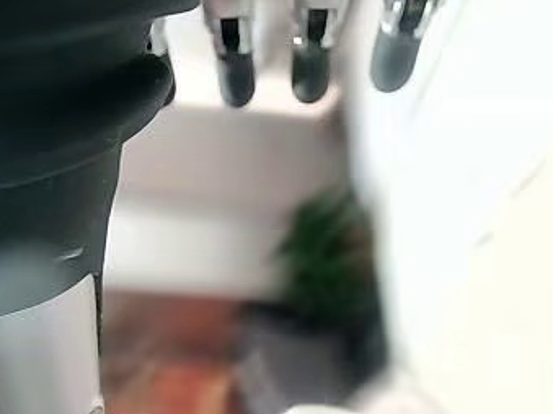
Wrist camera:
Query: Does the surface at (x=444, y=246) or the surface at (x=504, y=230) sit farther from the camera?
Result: surface at (x=444, y=246)
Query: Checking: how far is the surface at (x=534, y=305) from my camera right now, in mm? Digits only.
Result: 583
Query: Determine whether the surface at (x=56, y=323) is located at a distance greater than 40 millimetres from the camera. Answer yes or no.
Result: yes
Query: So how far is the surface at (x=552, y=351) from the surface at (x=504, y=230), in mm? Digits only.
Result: 150
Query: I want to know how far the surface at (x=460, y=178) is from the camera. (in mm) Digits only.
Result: 752
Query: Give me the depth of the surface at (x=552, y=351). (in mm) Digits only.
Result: 554
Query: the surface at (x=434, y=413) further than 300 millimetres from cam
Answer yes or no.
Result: yes
